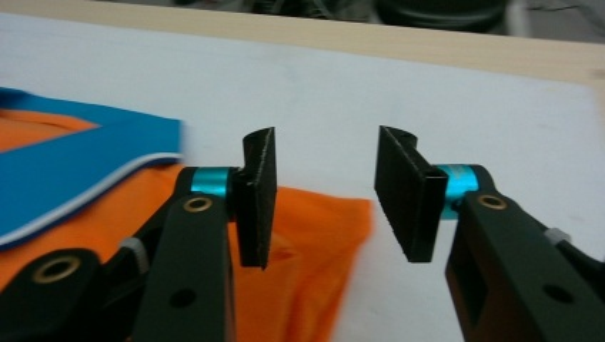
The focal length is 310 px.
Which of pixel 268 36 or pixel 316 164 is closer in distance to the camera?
pixel 316 164

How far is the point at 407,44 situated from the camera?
0.26 metres

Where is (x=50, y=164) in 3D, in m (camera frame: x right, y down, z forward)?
(-0.155, -0.004, 0.189)

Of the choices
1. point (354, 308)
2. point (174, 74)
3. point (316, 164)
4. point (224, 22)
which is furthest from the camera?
point (224, 22)

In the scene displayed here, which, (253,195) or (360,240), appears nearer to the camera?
(253,195)

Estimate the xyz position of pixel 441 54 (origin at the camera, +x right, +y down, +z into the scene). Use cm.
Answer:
(11.3, -9.4, 25.0)

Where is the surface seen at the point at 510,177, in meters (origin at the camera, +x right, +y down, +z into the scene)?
(0.119, 0.004, 0.176)

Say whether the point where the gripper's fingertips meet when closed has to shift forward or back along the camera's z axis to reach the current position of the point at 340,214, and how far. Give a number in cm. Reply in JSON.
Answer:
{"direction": "forward", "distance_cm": 5.5}

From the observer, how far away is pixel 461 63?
0.24 m

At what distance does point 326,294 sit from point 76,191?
15.3cm

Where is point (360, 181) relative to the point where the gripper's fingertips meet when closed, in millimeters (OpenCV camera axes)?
(25, 0, 70)

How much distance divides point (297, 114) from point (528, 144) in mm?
147

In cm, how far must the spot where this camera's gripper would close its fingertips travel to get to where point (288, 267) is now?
5.8

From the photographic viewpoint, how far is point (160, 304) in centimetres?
5.0

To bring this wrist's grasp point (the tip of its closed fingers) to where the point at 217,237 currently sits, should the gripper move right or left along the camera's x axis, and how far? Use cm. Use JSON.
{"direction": "left", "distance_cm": 2.7}

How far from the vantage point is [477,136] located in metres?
0.20

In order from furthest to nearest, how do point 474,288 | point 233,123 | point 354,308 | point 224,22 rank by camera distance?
point 224,22
point 233,123
point 354,308
point 474,288

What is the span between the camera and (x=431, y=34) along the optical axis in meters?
0.27

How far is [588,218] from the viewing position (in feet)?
0.52

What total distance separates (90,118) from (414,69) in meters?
0.24

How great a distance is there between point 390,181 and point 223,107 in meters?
0.17

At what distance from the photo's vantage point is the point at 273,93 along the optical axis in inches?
9.28

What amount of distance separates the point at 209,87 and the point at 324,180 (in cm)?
12.8

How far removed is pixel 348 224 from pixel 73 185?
0.16 meters

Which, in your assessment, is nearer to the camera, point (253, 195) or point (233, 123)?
point (253, 195)

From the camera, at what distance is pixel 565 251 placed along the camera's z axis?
6.6 cm

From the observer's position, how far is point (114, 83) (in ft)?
0.86
